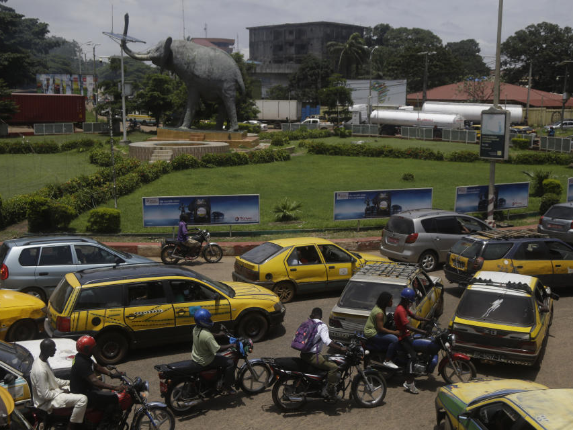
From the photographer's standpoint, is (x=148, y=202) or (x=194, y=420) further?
(x=148, y=202)

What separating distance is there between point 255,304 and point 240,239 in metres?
8.53

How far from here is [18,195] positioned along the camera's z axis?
21473mm

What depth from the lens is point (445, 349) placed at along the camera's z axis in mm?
8247

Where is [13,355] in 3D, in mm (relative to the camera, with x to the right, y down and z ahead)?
(-3490, 1801, 7455)

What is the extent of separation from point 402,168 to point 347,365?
26688mm

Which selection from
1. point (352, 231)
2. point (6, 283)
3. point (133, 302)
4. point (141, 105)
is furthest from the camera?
point (141, 105)

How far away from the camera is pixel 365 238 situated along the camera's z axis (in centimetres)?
1882

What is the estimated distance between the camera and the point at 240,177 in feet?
94.6

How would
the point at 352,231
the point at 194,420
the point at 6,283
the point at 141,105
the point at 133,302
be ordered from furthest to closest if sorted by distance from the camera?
the point at 141,105, the point at 352,231, the point at 6,283, the point at 133,302, the point at 194,420

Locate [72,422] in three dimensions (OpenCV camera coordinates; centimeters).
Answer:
(-231, 224, 631)

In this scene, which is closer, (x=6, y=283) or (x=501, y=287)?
(x=501, y=287)

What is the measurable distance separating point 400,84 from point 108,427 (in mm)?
77200

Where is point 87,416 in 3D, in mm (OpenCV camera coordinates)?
(-2186, 2219, 6421)

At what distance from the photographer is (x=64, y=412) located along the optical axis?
640 centimetres

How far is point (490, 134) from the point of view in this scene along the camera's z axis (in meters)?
19.3

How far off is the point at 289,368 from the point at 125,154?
29153mm

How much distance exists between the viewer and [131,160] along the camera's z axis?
2811cm

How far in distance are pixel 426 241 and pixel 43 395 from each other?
1126 cm

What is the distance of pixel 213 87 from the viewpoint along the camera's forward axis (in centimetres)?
3708

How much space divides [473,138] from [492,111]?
99.2 ft

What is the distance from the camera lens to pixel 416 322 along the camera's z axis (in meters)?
9.95
